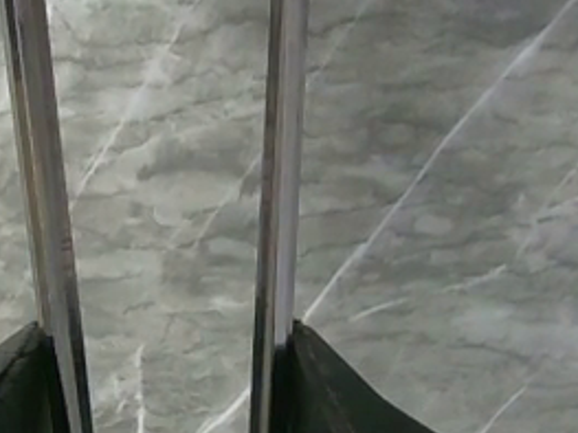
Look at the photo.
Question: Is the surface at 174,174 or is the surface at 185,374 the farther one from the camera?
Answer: The surface at 185,374

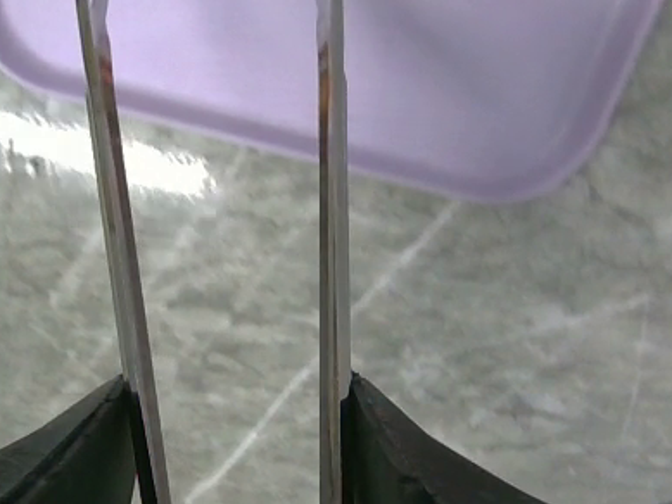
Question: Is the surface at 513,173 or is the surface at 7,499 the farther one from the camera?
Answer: The surface at 513,173

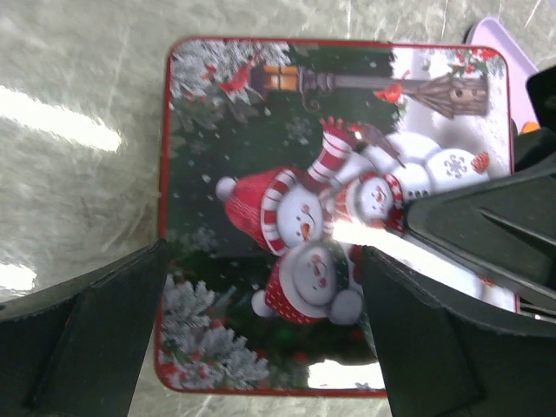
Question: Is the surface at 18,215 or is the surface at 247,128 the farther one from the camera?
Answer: The surface at 18,215

